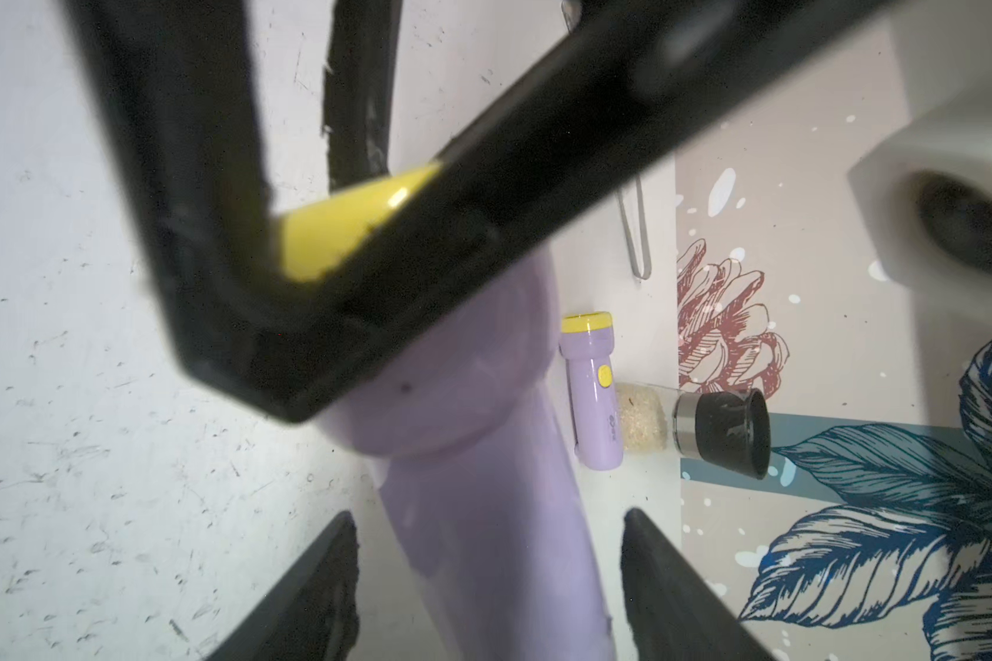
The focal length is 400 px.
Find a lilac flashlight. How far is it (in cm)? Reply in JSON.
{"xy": [587, 331], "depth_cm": 31.2}
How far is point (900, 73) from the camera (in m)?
0.44
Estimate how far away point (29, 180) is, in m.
0.14
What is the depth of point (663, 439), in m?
0.33
